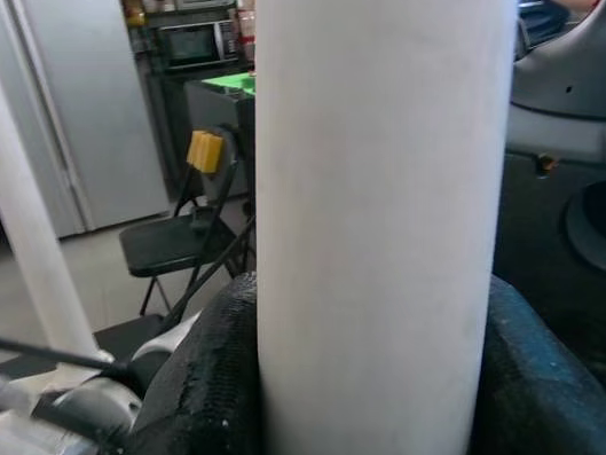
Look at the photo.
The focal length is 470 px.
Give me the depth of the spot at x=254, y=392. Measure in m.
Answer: 0.064 m
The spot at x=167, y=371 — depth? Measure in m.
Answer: 0.066 m
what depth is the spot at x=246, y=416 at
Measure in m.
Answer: 0.061 m
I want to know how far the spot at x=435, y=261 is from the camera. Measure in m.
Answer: 0.055 m
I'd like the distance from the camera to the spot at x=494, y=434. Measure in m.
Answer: 0.059 m
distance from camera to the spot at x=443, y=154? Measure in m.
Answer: 0.054 m
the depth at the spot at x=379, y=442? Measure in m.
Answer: 0.058 m
